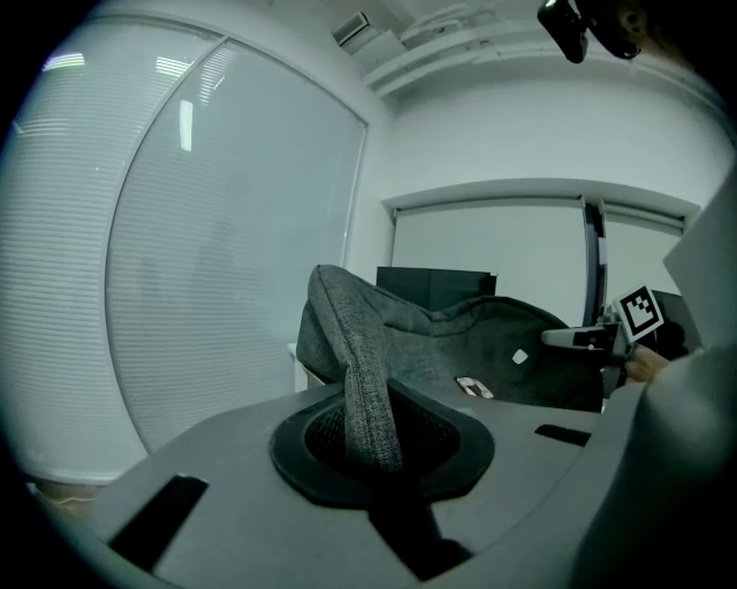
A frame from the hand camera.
**Estimate how far from the lens the surface at <275, 200> is.
(a) 358 mm (b) 710 mm (c) 1409 mm**
(b)

**Tell me the distance from the camera to the surface at <289, 369>.
(a) 479 mm (b) 887 mm**
(b)

**What's the distance from my viewpoint to the surface at <441, 140>?
(a) 2994 mm (b) 1651 mm (c) 911 mm**
(c)

**For the surface at <288, 227> and the surface at <346, 239>, which is farther from the camera?
(a) the surface at <346, 239> (b) the surface at <288, 227>**
(a)

